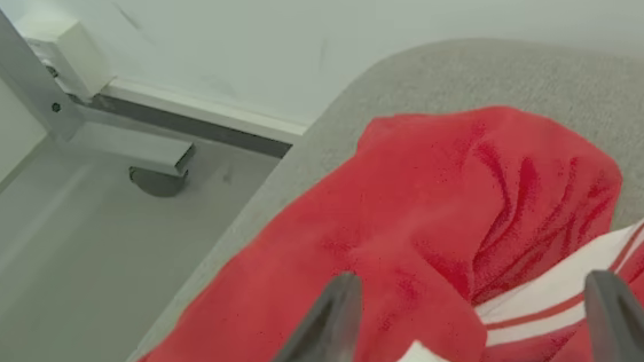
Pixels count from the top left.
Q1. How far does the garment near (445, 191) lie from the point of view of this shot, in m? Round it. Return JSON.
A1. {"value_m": 0.20}

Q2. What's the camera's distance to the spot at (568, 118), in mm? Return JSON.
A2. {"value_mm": 272}

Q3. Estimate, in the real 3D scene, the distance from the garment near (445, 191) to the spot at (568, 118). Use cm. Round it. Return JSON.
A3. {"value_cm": 11}

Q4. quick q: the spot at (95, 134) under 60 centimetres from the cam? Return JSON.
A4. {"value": false}

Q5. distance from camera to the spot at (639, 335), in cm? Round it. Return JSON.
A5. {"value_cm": 8}

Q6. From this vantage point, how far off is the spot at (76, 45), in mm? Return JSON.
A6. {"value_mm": 785}

